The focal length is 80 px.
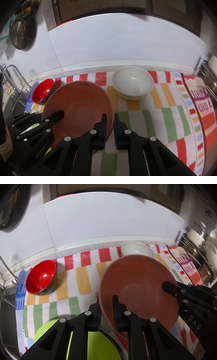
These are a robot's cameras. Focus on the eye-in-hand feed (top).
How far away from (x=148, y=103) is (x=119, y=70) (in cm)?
13.3

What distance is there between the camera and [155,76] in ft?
0.888

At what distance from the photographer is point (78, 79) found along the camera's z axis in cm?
29.6

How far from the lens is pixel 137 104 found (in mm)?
220

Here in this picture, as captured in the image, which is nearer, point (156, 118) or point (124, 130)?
point (124, 130)

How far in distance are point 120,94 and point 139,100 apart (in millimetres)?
64

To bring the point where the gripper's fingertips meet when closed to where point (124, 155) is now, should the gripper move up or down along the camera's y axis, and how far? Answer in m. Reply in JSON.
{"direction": "down", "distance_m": 0.098}

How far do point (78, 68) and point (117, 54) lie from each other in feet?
0.522

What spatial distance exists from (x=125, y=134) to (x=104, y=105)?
61 millimetres

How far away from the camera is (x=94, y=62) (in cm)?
29.2

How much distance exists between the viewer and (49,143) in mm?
67

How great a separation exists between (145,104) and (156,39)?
0.221 meters

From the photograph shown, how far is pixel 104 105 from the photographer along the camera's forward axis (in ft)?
0.408

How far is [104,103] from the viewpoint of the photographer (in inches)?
4.85

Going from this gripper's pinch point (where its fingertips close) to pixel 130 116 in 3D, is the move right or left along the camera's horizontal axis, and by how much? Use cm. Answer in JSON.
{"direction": "right", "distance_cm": 5.1}

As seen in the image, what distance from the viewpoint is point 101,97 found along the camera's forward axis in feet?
0.407

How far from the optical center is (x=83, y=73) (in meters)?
0.308

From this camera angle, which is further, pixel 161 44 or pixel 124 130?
pixel 161 44

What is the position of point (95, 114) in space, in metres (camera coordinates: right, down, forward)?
(-0.025, 0.036, 0.137)

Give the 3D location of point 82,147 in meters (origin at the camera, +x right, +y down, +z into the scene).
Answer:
(-0.021, 0.043, 0.053)

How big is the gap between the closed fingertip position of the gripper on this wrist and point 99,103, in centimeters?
2.6

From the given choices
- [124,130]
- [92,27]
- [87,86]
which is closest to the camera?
[124,130]

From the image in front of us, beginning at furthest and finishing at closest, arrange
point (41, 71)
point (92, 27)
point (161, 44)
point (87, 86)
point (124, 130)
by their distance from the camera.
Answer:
point (41, 71)
point (161, 44)
point (92, 27)
point (87, 86)
point (124, 130)

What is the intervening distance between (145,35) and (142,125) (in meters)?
0.264

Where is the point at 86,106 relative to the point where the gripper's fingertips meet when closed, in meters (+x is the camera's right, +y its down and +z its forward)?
(-0.042, -0.012, 0.011)

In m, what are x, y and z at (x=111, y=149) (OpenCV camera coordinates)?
(0.004, 0.124, 0.154)

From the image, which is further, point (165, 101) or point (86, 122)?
point (165, 101)
